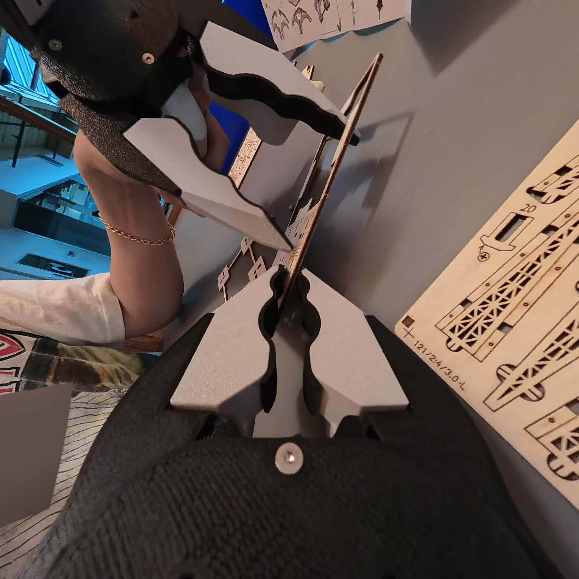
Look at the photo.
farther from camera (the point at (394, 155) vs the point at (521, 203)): point at (394, 155)
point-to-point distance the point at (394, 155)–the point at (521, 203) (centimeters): 8.0
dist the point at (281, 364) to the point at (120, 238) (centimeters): 20.9
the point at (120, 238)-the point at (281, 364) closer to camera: point at (281, 364)
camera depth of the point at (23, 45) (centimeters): 12.8
